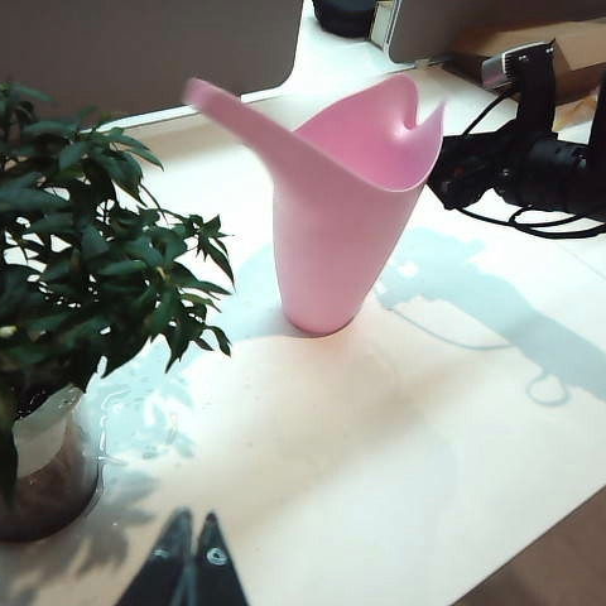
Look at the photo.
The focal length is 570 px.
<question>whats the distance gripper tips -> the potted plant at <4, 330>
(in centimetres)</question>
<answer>10.3 cm, roughly.</answer>
